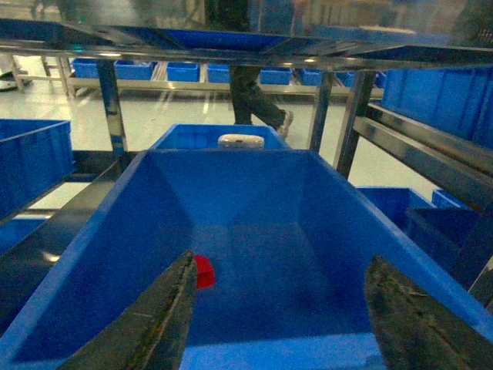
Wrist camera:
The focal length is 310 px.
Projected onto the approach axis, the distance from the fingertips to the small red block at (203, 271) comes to 28.1 centimeters.
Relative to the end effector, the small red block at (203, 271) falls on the left.
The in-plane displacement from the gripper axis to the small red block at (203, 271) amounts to 9.1 centimeters left and 28.2 centimeters down.
